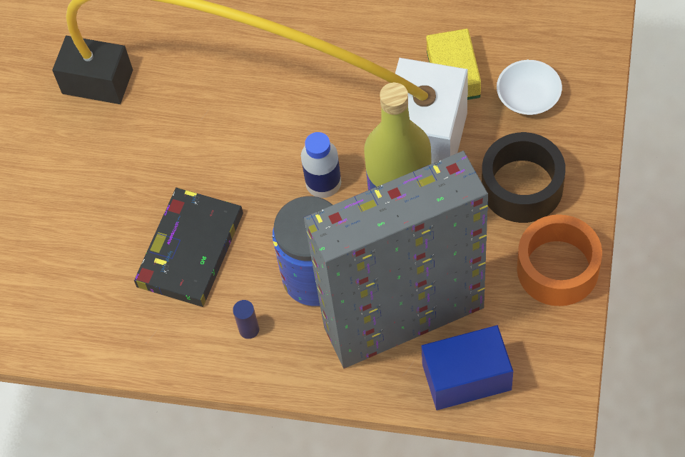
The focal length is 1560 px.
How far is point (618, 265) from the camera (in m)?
2.659
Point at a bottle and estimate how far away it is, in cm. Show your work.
Position in the image: (320, 166)
Edges: (303, 167), (338, 162)
Apparent size = √((338 - 303)² + (167 - 162)²) = 35 px
Actual size ≈ 4.4 cm
Distance from the camera = focal length × actual size / apparent size = 1560 × 4.4 / 35 = 196.1 cm
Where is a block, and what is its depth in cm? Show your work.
Position in the image: (467, 367)
Edges: (426, 378), (508, 356)
Apparent size = √((508 - 426)² + (378 - 356)²) = 85 px
Actual size ≈ 9.6 cm
Distance from the camera = focal length × actual size / apparent size = 1560 × 9.6 / 85 = 176.2 cm
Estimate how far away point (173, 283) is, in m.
1.891
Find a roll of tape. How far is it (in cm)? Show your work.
Position in the image: (527, 152)
Edges: (523, 132), (523, 222)
Apparent size = 222 - 132 = 90 px
Actual size ≈ 11.2 cm
Distance from the camera = focal length × actual size / apparent size = 1560 × 11.2 / 90 = 194.1 cm
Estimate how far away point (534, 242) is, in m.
1.885
